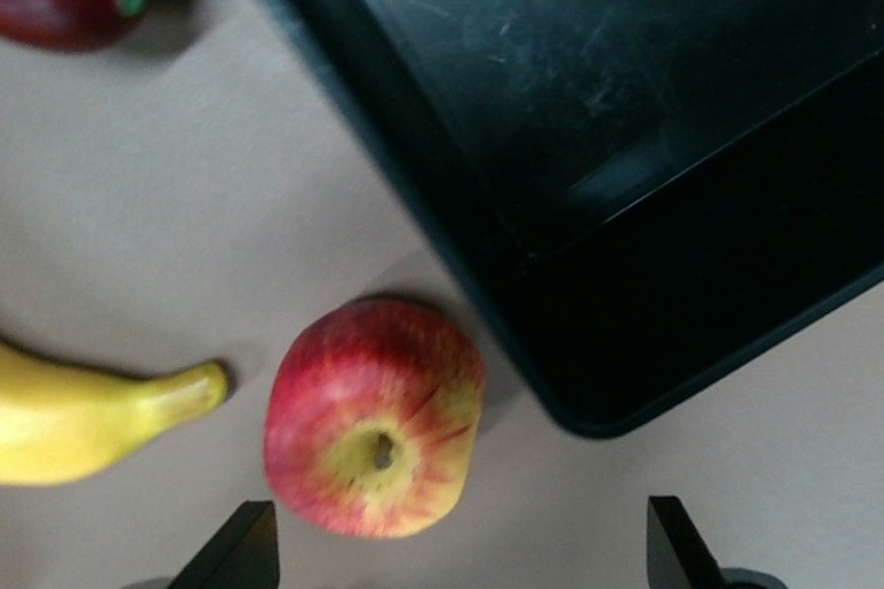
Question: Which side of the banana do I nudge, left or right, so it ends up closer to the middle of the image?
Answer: Left

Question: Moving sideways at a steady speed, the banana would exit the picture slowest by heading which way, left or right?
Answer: Right

